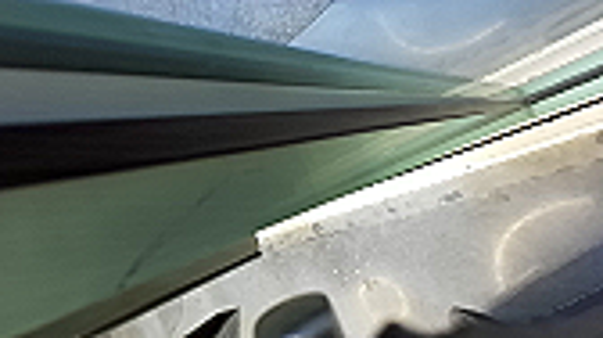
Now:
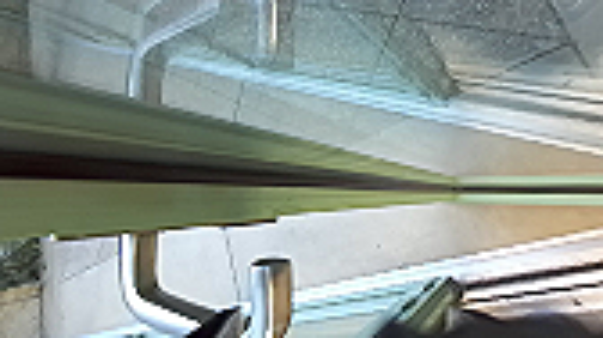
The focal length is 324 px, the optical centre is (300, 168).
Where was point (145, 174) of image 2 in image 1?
moved
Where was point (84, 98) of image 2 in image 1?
moved
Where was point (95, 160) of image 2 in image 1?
moved
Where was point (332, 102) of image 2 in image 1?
out of view
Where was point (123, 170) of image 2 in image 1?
moved
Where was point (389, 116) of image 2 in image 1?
out of view
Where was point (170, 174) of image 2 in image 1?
moved
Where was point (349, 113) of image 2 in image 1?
out of view
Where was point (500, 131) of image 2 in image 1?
out of view
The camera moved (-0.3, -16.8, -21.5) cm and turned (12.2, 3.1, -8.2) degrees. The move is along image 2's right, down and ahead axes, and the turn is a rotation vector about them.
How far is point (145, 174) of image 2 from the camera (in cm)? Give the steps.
Same point in image 1: it moved, so can't triangulate
Depth by eye ≈ 14.9 cm
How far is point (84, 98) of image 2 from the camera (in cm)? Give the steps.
Same point in image 1: it moved, so can't triangulate
Depth by eye ≈ 13.3 cm
